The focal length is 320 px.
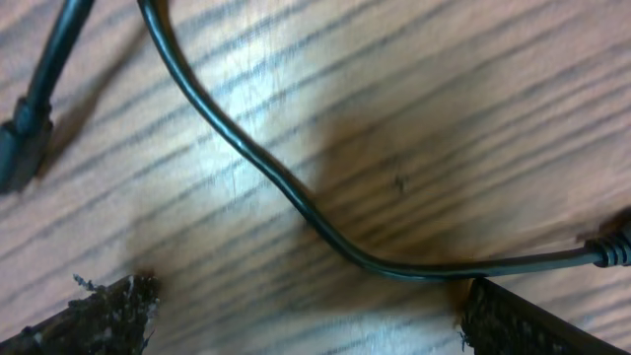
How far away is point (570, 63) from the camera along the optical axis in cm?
9.0

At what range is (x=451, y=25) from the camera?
8.9 cm

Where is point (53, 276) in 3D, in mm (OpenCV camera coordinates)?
(-80, 31, 98)

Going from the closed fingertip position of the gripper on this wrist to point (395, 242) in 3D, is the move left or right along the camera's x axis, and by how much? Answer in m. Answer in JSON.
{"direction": "right", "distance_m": 0.025}

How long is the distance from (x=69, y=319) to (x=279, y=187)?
0.184 ft

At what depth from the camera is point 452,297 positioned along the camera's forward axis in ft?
0.325

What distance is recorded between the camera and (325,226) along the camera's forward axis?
0.310 ft

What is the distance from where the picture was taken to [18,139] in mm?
82

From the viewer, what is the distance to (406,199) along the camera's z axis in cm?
9.5

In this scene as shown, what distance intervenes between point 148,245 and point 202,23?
6.7 centimetres

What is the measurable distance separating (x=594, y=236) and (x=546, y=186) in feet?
0.072

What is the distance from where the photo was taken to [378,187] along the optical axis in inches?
3.71

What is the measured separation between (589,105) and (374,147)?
63 millimetres

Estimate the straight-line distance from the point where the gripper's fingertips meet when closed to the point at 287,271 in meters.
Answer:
0.010

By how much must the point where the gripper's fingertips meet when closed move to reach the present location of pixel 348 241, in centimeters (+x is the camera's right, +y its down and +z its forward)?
(1.1, -1.5, 0.1)

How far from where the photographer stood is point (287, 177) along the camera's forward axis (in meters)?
0.094

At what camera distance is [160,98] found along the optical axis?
0.091 m

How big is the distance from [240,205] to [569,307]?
10.7cm

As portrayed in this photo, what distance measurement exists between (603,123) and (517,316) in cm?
6.4

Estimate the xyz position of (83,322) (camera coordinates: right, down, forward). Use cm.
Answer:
(-4.8, 3.1, 6.6)

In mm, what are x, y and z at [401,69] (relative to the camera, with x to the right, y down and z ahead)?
(25, -30, 90)
